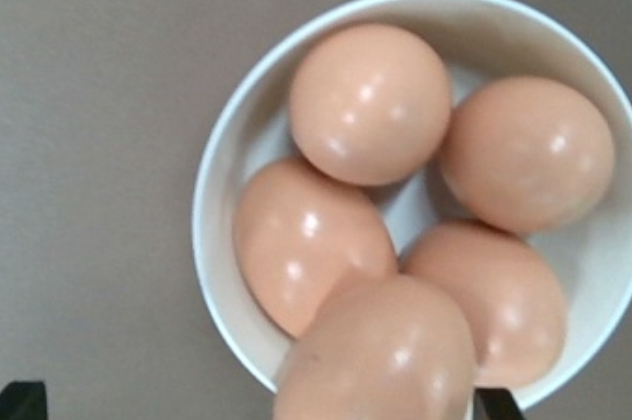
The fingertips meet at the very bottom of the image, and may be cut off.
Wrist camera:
[request] Follow the gripper's pointing line: does it get within 2 in of the brown egg near (x=376, y=379)?
[reply] Yes
[request] The orange-brown egg near (x=311, y=230) is the target. How far do I shift sideways and vertically to align? Tell me briefly.
[reply] Slide 0.4 in right and 1.3 in up.
[request] From the fingertips, how far forward (along the gripper axis) is the orange-brown egg near (x=311, y=230)? Tell me briefly.
[reply] Close to 1.1 in.
[request] State the distance between the gripper fingertips and the bowl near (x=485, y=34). Tell me briefly.
[reply] The bowl is 4.2 in away.
